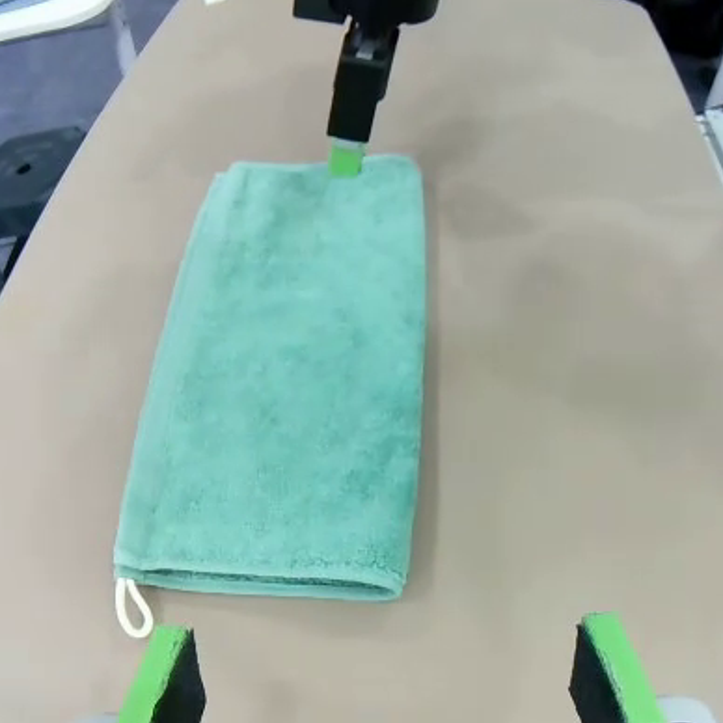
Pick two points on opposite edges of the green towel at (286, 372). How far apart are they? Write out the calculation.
Actual span: about 17.6 cm
Opposite edges: (155, 362), (421, 383)
Span in pixels = sqrt((421 - 155)^2 + (383 - 362)^2) = 267 px
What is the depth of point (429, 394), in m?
0.42
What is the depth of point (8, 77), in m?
2.13
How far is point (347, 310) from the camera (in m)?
0.45
